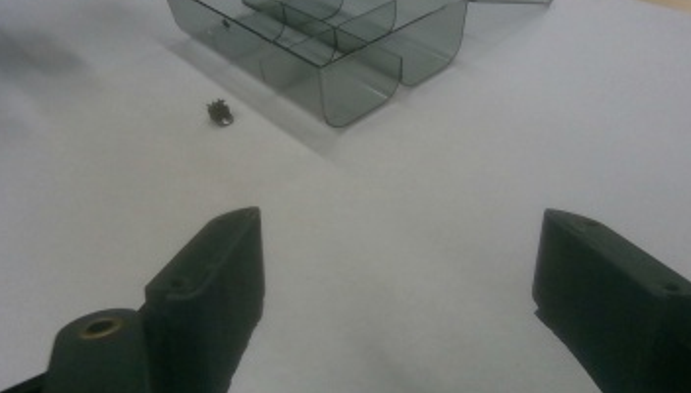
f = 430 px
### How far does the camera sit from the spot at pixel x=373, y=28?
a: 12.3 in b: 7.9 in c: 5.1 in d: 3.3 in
a

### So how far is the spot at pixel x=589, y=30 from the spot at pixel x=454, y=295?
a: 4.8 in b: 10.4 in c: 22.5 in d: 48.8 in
b

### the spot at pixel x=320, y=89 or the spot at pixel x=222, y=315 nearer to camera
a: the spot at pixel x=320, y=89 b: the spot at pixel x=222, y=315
b

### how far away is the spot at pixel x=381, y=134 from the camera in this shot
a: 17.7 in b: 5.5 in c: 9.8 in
c

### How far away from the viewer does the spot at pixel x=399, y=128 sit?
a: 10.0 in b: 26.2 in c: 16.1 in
a

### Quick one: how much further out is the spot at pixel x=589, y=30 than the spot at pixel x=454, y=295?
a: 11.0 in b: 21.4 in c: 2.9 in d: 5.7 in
d

